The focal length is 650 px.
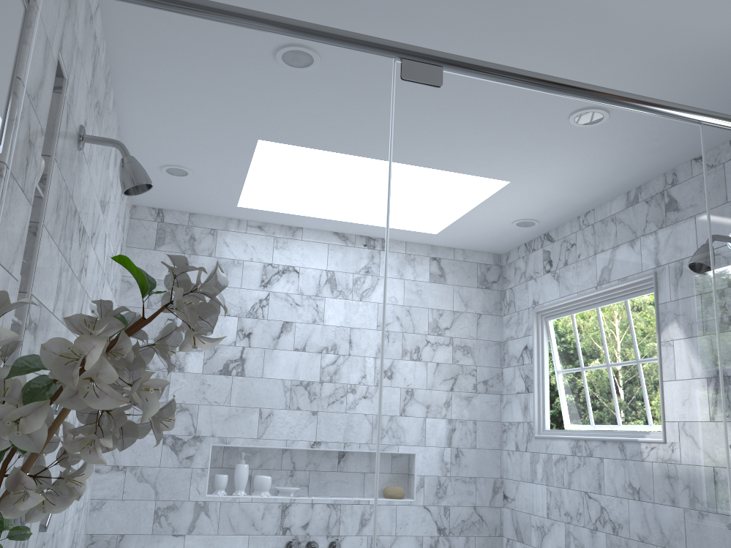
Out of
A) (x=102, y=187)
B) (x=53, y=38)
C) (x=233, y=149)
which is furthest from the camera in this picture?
(x=233, y=149)

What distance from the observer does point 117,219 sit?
5.84m

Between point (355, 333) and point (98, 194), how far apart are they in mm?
2511

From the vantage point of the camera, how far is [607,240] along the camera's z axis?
5.74 metres

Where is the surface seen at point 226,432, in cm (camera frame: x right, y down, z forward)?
(-115, 132, 537)

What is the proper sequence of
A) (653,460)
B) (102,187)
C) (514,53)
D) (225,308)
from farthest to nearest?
1. (102,187)
2. (653,460)
3. (514,53)
4. (225,308)

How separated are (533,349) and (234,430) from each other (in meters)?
2.66

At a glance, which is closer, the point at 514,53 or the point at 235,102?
the point at 514,53

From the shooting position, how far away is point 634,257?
18.0 feet

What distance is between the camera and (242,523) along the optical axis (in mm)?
4928

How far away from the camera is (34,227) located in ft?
15.0

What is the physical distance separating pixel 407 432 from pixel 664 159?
10.7 feet

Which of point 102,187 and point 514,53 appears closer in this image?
point 514,53

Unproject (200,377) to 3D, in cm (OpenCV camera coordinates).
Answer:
(-143, 90, 564)

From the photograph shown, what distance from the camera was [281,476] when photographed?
17.2 ft

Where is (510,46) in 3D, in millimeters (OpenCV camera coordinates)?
(437, -686, 1959)

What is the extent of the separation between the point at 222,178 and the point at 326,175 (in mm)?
1080

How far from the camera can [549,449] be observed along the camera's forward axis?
5039 mm

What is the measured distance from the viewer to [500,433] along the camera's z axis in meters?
5.53

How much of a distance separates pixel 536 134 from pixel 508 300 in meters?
1.59

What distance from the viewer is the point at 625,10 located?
5.81 ft

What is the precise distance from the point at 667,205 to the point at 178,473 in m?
4.63

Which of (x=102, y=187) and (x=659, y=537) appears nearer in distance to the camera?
(x=659, y=537)
